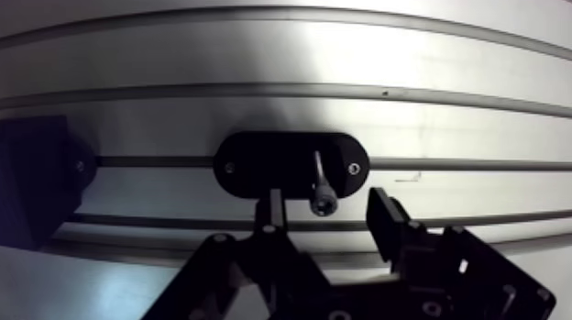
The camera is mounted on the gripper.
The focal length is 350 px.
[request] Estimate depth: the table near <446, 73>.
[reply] In this image, the depth of the table near <446, 73> is roughly 22.2cm.
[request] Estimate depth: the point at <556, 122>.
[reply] In this image, the depth of the point at <556, 122> is roughly 23.7cm.
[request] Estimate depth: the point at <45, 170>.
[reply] In this image, the depth of the point at <45, 170> is roughly 19.5cm.
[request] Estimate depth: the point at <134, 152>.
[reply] In this image, the depth of the point at <134, 152> is roughly 23.4cm.
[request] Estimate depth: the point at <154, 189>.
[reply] In this image, the depth of the point at <154, 189> is roughly 24.4cm.
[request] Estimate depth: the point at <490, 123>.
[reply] In this image, the depth of the point at <490, 123> is roughly 23.5cm.
